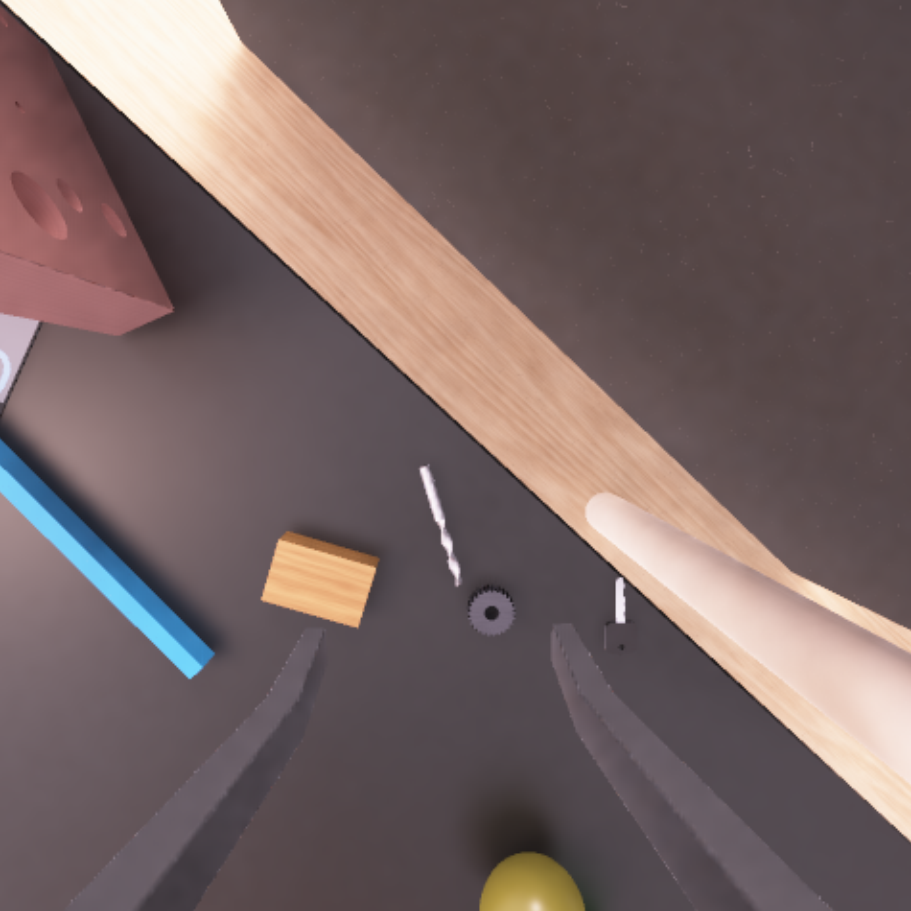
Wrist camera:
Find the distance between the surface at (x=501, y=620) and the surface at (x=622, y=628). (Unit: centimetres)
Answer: 8.1 cm.
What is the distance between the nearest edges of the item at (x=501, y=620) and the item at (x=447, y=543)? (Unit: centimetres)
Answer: 0.9 cm.
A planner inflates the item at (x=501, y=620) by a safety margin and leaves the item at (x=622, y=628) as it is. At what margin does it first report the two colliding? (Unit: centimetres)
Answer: 6.2 cm.
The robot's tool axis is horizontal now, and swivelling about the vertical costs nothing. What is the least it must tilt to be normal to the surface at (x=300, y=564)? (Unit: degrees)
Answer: 90°.
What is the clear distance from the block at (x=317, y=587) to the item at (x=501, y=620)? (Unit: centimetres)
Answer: 6.3 cm.
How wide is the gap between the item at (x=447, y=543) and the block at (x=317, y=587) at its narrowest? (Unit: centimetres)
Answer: 4.1 cm.
